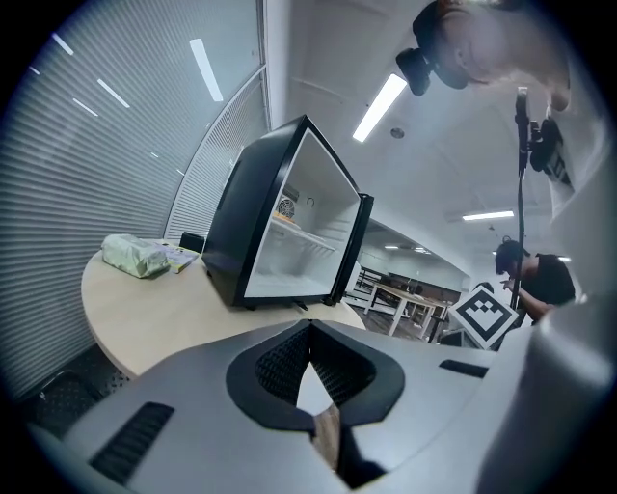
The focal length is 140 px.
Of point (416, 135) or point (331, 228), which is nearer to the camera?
point (331, 228)

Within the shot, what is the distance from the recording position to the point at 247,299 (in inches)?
11.59

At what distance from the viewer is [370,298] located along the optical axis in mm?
3201

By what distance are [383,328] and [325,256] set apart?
2.737 meters

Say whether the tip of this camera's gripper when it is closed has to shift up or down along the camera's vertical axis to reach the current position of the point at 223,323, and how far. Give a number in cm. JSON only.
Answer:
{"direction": "down", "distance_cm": 8.9}

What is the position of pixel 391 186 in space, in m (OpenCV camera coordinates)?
(1.978, -1.502, 3.014)

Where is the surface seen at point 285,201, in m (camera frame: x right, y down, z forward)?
(-0.086, -0.191, 0.548)

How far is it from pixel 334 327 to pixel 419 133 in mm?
3521

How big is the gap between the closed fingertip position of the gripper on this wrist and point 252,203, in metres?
0.282

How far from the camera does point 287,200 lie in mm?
554

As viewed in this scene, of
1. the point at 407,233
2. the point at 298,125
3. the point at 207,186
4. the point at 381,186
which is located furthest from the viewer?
the point at 407,233

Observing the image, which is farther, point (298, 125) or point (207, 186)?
point (207, 186)

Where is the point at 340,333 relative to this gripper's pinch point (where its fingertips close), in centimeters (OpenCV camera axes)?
(1.3, -0.1, -2.6)

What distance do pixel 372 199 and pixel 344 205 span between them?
12.2 cm

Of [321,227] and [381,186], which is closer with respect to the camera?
[321,227]

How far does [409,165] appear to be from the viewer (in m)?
2.558

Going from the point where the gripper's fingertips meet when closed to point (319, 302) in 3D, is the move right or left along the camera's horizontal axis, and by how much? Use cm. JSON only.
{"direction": "right", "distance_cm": 3.9}

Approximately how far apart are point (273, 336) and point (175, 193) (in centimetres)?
111.8

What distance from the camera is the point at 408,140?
211.3 cm

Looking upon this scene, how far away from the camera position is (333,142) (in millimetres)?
2658

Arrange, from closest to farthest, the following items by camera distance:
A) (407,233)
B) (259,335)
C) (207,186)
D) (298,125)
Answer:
(259,335), (298,125), (207,186), (407,233)

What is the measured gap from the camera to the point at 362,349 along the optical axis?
0.065 m

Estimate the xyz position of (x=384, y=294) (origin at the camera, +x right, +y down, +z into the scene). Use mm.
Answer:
(2172, 1271, 3801)

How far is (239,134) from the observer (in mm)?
1121

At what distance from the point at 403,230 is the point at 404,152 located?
1.881m

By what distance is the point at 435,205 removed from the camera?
305.2 cm

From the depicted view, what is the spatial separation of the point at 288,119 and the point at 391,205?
2.947 meters
